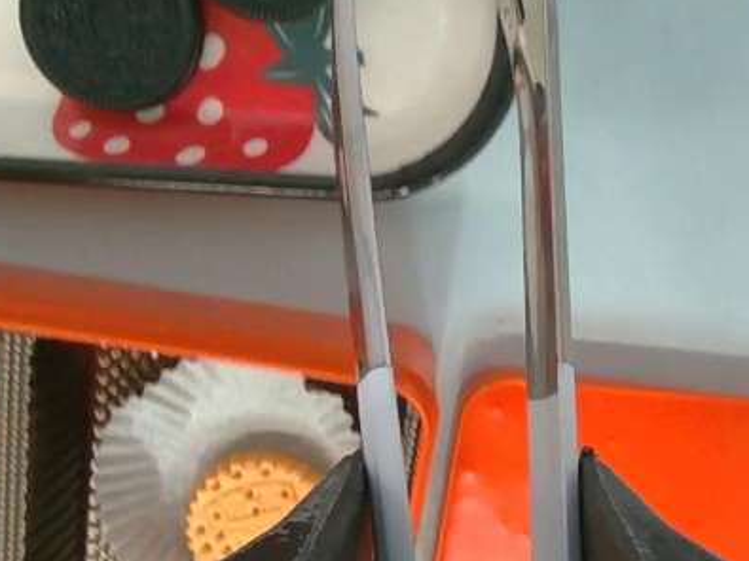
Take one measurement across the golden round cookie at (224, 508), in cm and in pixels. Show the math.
True size ≈ 4.1 cm
Opposite edges: (186, 534), (297, 460)
Apparent size = √((297 - 186)² + (534 - 460)²) = 133 px
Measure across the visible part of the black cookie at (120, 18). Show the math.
True size ≈ 4.7 cm
Opposite edges: (19, 18), (201, 18)
Apparent size = 201 - 19 = 182 px
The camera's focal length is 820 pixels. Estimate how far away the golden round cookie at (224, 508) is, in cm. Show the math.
Distance = focal length × true size / apparent size = 820 × 4.1 / 133 = 25.3 cm
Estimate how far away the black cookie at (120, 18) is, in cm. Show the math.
Distance = focal length × true size / apparent size = 820 × 4.7 / 182 = 21.2 cm
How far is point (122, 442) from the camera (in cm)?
23.3
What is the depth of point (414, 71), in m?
0.230
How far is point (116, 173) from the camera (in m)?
0.223
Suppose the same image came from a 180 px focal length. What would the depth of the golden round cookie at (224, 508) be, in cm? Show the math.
Distance = focal length × true size / apparent size = 180 × 4.1 / 133 = 5.5 cm
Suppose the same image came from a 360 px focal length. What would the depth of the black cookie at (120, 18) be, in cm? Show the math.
Distance = focal length × true size / apparent size = 360 × 4.7 / 182 = 9.3 cm
